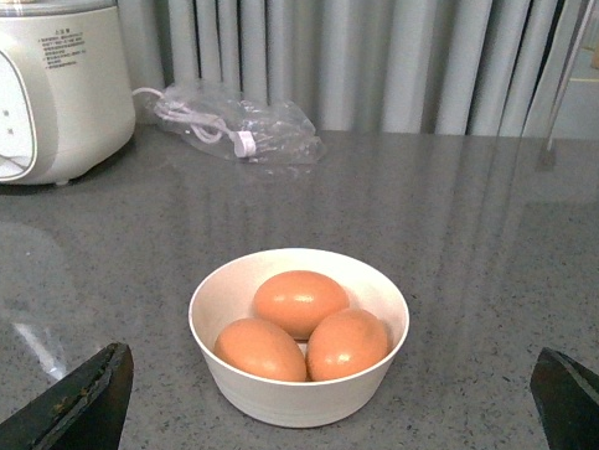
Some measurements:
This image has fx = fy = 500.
[request] What's the distance from my viewpoint to the spot at (144, 375)?
[reply] roughly 28.1cm
[request] If I drew a straight line from the spot at (144, 375) to the spot at (542, 371), how long would it be?
[reply] roughly 23.7cm
[request] Tell me how much more distant the spot at (47, 195) is than the spot at (72, 430).
[reply] roughly 42.4cm
